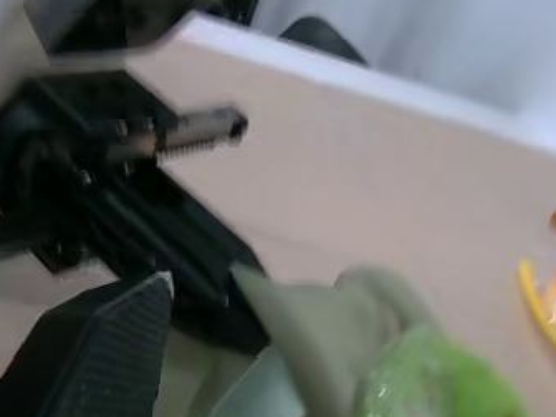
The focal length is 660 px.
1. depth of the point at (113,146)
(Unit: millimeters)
Roughly 192 millimeters
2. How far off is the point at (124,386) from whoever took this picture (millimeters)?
Roughly 83 millimeters
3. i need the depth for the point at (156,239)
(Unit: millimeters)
Roughly 185 millimeters
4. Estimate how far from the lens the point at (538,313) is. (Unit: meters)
Roughly 0.469 meters
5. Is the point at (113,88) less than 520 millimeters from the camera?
Yes
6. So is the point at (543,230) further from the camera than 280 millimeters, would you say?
Yes
